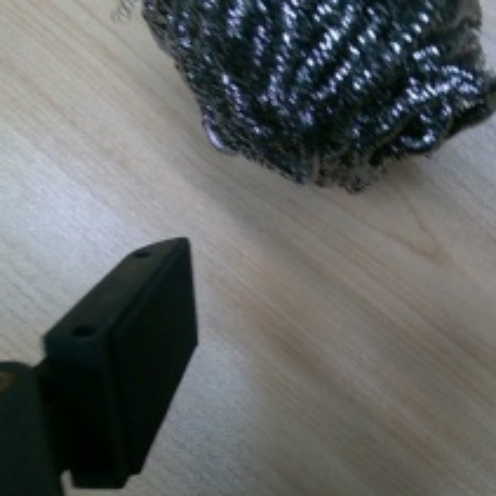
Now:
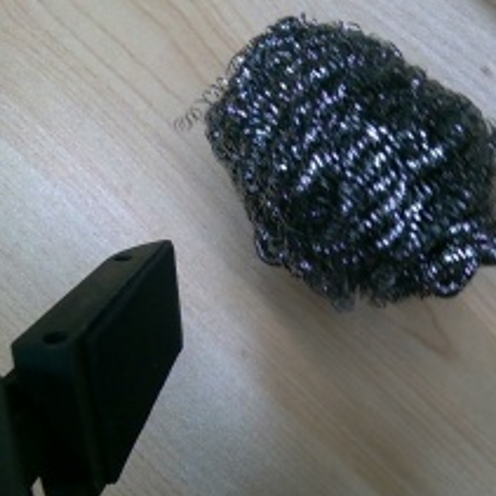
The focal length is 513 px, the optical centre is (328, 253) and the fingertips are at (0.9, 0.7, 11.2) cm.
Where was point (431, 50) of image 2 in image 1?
out of view
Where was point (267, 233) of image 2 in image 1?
[210, 100]
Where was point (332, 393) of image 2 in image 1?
[320, 316]
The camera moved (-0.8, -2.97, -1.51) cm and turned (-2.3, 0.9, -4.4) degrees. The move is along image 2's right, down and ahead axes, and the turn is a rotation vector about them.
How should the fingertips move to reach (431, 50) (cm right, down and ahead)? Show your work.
In image 1: out of view, so can't triangulate
Depth by eye ≈ 13.9 cm
Right of the camera = (x - centre x) * depth / focal length = (431 - 328) * 13.9 / 513 = 2.8 cm
Down from the camera = (y - centre y) * depth / focal length = (50 - 253) * 13.9 / 513 = -5.5 cm
Offset = (right, down, depth) - fingertips = (2.8, -5.5, 13.9) - (0.9, 0.7, 11.2) = (1.9, -6.2, 2.7) cm
Between the fingers? no
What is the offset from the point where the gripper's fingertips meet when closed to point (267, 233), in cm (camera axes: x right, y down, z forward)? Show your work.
In image 1: (210, 100)
Lens distortion: small
With the camera's turn undone = (210, 100) rotated by (2.3, -0.9, 4.4) degrees = (213, 68)
Shift in y = 68 - 233 = -165 px
Pixels from centre = 68 - 253 = -185 px
Depth = (focal length * move down - pixels from centre * move ahead) / shift = (513 * (-2.97) - (-185) * (-1.51)) / (-165) = (-1523.61 - 279.35) / (-165) = -1802.96 / (-165) = 10.9 cm
Right of the camera = (x - centre x) * depth / focal length = (267 - 328) * 10.9 / 513 = -1.3 cm
Down from the camera = (y - centre y) * depth / focal length = (233 - 253) * 10.9 / 513 = -0.4 cm
Offset = (right, down, depth) - fingertips = (-1.3, -0.4, 10.9) - (0.9, 0.7, 11.2) = (-2.2, -1.1, -0.3) cm
Between the fingers? maybe
